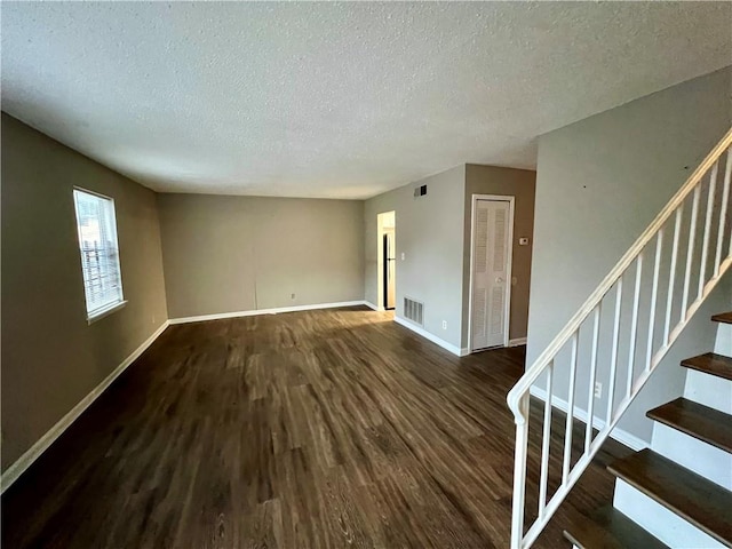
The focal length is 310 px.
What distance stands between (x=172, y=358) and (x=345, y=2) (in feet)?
14.4

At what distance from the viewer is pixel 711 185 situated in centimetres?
138

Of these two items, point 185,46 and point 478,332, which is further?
point 478,332

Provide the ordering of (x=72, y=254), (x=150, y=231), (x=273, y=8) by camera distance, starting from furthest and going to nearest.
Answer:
(x=150, y=231) > (x=72, y=254) > (x=273, y=8)

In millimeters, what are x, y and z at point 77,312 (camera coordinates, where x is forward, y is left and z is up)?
(2797, 2610, -346)

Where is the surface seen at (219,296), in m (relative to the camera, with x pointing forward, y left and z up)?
(6.11, 2.90, -0.44)

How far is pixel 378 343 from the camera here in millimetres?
4566

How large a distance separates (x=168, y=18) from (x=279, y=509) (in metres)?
2.44

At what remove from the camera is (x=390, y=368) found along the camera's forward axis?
3.67 meters

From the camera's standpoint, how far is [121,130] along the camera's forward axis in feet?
8.07

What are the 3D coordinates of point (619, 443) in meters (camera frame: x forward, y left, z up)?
(2.29, -1.87, -1.25)

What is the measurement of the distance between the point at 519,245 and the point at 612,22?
3145mm

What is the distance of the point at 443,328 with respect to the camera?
4371 millimetres

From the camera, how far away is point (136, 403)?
295cm

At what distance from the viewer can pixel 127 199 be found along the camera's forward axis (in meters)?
4.15

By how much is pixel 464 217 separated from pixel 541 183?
3.50 feet

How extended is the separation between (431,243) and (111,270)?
13.5ft

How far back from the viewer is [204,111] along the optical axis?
2.12m

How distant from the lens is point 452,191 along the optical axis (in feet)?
13.2

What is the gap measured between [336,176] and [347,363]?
255 cm

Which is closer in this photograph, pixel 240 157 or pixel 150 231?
pixel 240 157

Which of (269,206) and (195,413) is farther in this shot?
(269,206)

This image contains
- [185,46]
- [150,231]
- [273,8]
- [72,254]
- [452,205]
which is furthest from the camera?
[150,231]
